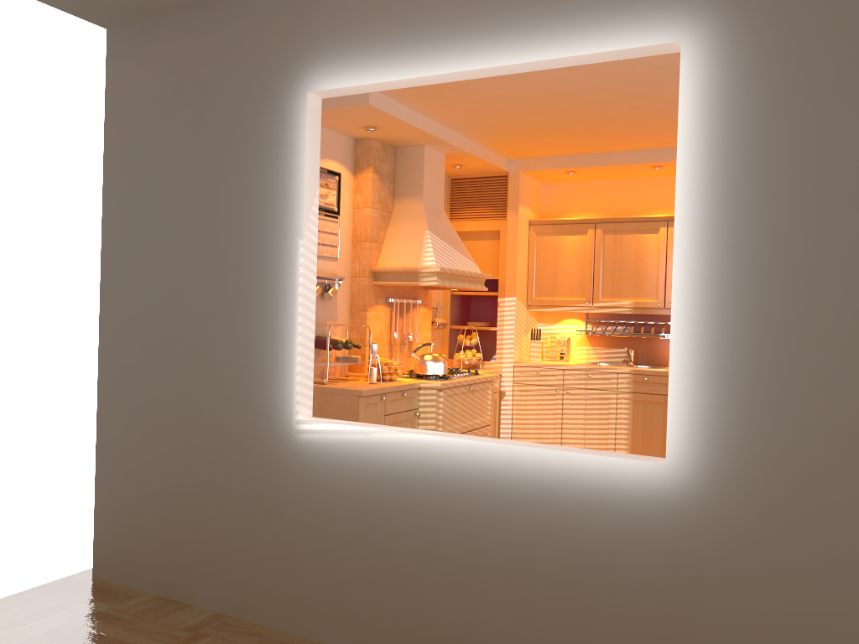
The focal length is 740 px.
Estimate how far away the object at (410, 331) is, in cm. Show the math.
Endpoints: (410, 300), (410, 341)
Actual size ≈ 32.5 cm
Apparent size = 341 - 300 = 41 px
Depth = focal length × actual size / apparent size = 740 × 32.5 / 41 = 586.6 cm
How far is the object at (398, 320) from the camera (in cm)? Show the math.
Endpoints: (398, 301), (397, 339)
Actual size ≈ 28.5 cm
Apparent size = √((398 - 397)² + (339 - 301)²) = 38 px
Depth = focal length × actual size / apparent size = 740 × 28.5 / 38 = 555.0 cm
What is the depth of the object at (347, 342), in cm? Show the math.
Endpoints: (329, 345), (361, 345)
Actual size ≈ 22.1 cm
Apparent size = 361 - 329 = 32 px
Depth = focal length × actual size / apparent size = 740 × 22.1 / 32 = 511.1 cm
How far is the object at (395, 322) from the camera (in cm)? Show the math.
Endpoints: (395, 302), (395, 341)
Actual size ≈ 29.4 cm
Apparent size = 341 - 302 = 39 px
Depth = focal length × actual size / apparent size = 740 × 29.4 / 39 = 557.8 cm
